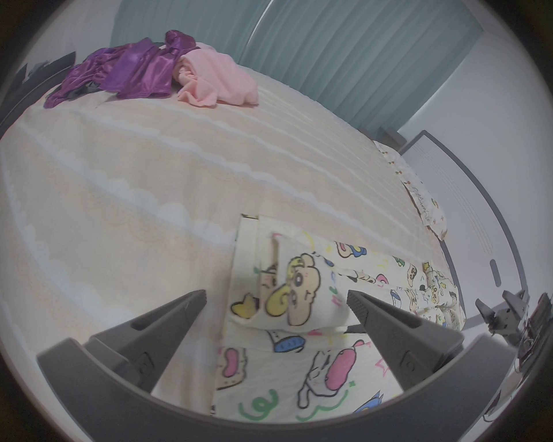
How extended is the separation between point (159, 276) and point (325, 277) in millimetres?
109

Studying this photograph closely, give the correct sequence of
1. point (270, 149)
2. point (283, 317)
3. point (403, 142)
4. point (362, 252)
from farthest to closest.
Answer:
point (403, 142), point (270, 149), point (362, 252), point (283, 317)

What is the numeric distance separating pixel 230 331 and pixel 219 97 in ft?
1.05

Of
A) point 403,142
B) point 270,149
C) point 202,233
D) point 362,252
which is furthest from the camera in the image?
point 403,142

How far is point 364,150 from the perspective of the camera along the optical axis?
0.58 metres

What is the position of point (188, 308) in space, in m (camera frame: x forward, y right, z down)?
(0.062, -0.044, 0.044)

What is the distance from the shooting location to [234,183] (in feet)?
0.44

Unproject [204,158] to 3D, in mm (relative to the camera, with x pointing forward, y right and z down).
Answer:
(134, -71, -63)

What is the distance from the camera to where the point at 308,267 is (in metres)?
0.10

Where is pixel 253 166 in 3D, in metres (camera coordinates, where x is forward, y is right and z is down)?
(0.159, -0.024, -0.061)

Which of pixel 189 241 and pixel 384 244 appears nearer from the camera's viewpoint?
pixel 189 241

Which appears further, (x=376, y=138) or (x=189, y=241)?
(x=376, y=138)

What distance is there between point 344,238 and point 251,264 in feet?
0.38

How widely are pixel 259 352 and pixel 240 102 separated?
0.35m

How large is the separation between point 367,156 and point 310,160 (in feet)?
1.55

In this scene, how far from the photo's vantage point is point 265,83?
0.53 metres

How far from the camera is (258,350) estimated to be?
0.07m

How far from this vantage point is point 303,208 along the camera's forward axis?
0.16 meters

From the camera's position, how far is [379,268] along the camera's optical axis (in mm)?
162

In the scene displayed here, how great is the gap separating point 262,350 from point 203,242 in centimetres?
7.6

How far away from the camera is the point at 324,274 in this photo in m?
0.10

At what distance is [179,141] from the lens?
13.1 centimetres

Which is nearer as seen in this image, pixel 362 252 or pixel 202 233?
pixel 202 233
